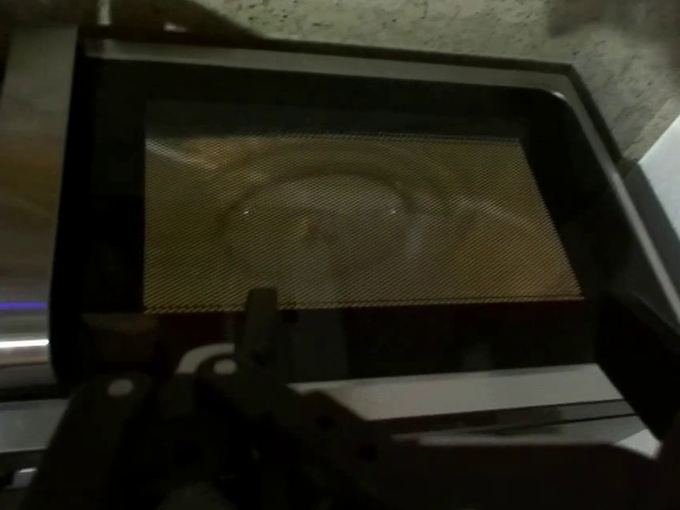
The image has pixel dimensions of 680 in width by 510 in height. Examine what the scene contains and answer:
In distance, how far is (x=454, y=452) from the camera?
0.092m

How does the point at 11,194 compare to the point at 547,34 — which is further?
the point at 547,34

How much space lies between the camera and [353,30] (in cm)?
42.9

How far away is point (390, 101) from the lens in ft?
1.487

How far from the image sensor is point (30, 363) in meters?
0.229

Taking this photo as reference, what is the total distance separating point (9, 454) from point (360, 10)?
13.54 inches

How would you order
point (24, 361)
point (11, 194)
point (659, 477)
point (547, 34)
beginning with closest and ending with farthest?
point (659, 477), point (24, 361), point (11, 194), point (547, 34)

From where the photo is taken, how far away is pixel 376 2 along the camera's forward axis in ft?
1.353

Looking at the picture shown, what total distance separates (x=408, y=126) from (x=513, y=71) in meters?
0.096

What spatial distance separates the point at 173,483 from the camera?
114mm

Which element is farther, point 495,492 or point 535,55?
point 535,55

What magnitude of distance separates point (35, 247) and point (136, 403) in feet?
0.563

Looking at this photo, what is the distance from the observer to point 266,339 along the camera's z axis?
5.08 inches

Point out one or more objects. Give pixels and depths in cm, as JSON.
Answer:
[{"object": "metal handle", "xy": [14, 204], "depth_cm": 25.3}]

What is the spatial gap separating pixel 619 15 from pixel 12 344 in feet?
1.413

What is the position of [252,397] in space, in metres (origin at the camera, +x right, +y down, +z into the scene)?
(-0.016, 0.025, 0.105)

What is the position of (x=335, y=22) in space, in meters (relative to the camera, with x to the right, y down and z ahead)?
(-0.004, -0.166, 0.421)

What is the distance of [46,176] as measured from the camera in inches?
10.38
